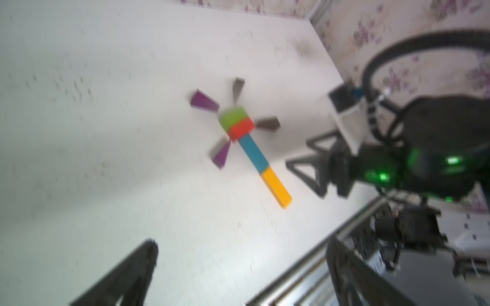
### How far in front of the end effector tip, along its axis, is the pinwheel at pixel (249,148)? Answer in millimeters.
301 mm.

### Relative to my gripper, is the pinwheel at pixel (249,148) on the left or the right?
Right.

